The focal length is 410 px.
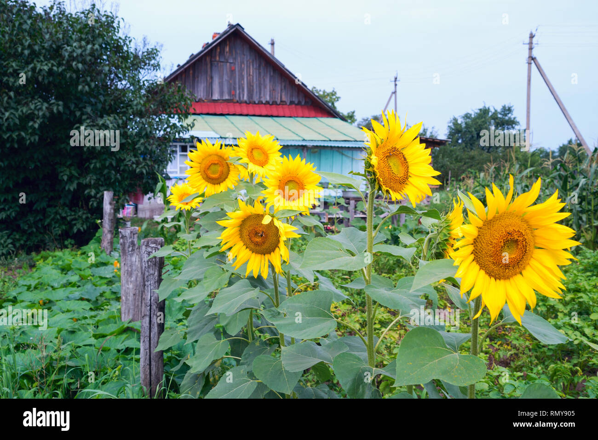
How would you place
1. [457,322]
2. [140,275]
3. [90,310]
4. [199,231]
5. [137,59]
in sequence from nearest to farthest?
[457,322], [199,231], [140,275], [90,310], [137,59]

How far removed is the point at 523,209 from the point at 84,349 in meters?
2.95

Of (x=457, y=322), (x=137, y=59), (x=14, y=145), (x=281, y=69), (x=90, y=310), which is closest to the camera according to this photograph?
(x=457, y=322)

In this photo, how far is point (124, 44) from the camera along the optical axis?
8750 millimetres

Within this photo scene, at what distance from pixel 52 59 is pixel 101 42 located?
953 mm

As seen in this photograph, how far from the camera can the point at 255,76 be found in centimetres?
1648

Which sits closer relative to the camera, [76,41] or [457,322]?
[457,322]

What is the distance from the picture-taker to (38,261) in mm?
7051

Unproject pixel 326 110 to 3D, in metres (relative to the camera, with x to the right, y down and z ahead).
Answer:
(1.19, -4.70, 17.64)

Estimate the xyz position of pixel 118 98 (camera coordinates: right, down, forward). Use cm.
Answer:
(-365, -246, 835)

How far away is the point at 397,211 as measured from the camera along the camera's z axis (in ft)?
4.34

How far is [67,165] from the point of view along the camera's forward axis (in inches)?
310

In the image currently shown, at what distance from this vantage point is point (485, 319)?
13.1ft

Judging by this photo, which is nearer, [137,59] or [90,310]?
[90,310]

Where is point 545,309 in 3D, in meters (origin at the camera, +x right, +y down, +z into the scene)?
(2.40, 0.87, 4.01)

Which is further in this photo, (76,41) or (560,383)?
(76,41)

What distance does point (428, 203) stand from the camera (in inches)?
394

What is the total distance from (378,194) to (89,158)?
26.3 feet

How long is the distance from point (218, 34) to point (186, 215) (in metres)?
15.7

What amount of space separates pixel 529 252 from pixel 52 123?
880 centimetres

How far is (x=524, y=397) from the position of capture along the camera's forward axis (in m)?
1.05

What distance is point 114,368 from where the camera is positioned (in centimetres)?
286
